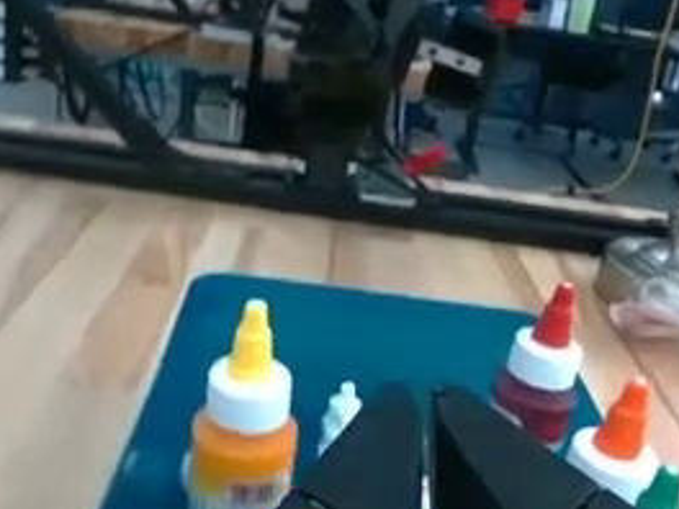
- Give the depth of point (235, 170) relative to the camera.
- 76.1 cm.
- Need depth of point (456, 201) from the camera.
- 78.4 cm.
- Could you work out the distance between point (106, 142) and point (456, 201)?
- 33.3 cm.
- I want to know how far point (484, 263) is from the camera.
- 69.6 cm.
